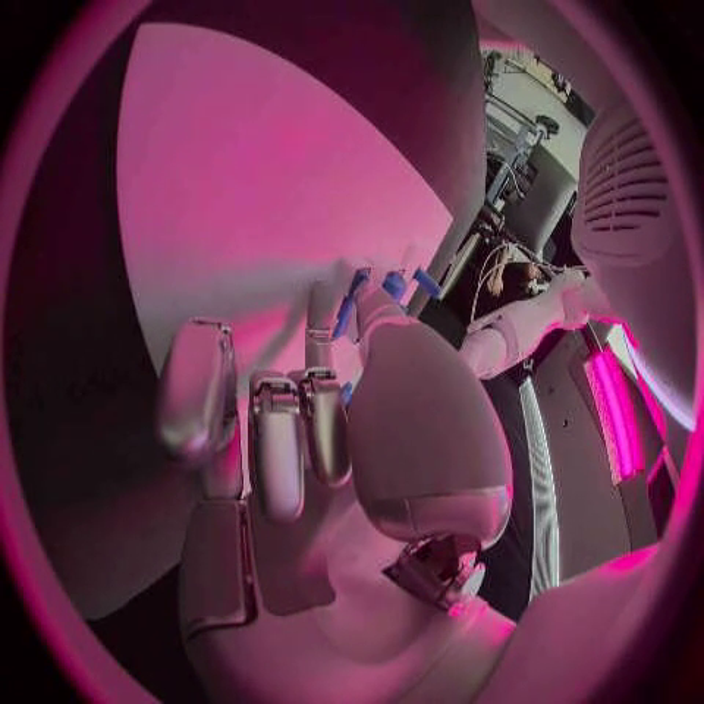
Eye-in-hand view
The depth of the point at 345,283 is 13.8 cm.
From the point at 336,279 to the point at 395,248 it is 7.9 cm.
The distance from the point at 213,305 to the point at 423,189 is 18.1 cm.
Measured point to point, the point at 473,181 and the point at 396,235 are 25.8 cm apart.
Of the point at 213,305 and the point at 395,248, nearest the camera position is the point at 213,305.
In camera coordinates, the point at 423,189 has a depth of 15.1 cm.
